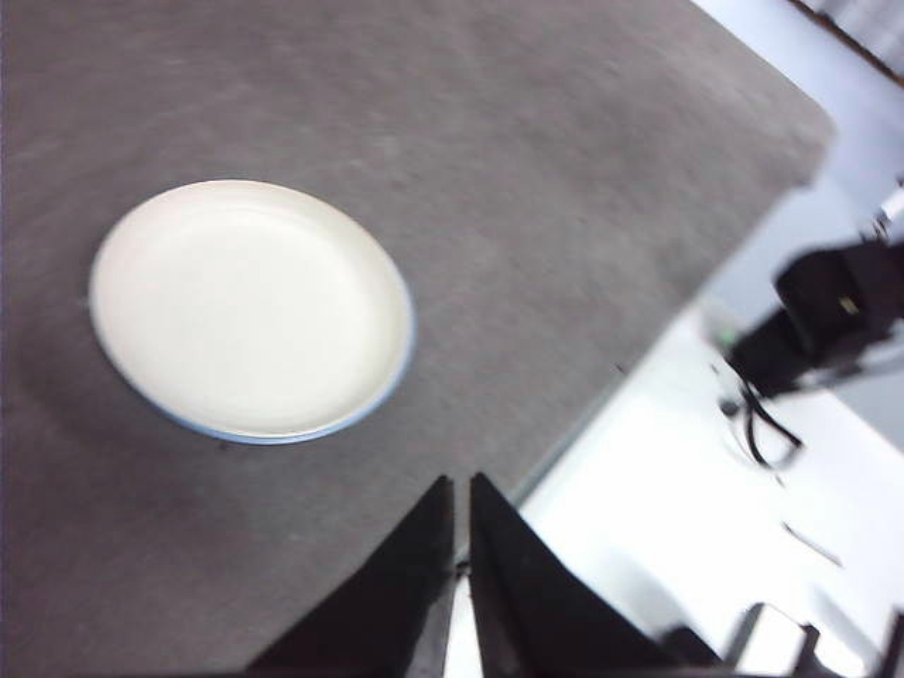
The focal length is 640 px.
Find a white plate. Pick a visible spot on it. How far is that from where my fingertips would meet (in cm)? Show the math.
Where the fingertips would meet: at (467, 493), depth ≈ 12.3 cm
White plate: at (247, 305), depth ≈ 46.2 cm
Forward = object depth - fingertip depth = 46.2 - 12.3 = 33.9 cm
Right of the fingertips ≈ -15.5 cm
Down from the fingertips ≈ -5.4 cm
Distance = √(forward² + right² + down²) = √(33.9² + (-15.5)² + (-5.4)²) = 37.7 cm
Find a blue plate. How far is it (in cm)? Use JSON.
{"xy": [403, 360], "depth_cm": 47.2}
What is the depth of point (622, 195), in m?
0.672
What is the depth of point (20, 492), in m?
0.360
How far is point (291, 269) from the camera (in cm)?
48.8
